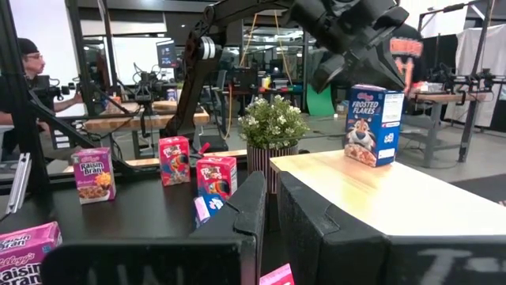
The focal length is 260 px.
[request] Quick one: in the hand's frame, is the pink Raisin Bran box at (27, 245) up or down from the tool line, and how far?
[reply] Go 13.7 cm down.
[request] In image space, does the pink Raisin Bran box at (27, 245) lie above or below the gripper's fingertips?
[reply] The pink Raisin Bran box at (27, 245) appears below the gripper's fingertips in the photo.
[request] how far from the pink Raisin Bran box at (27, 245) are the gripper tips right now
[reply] Close to 30.6 cm.
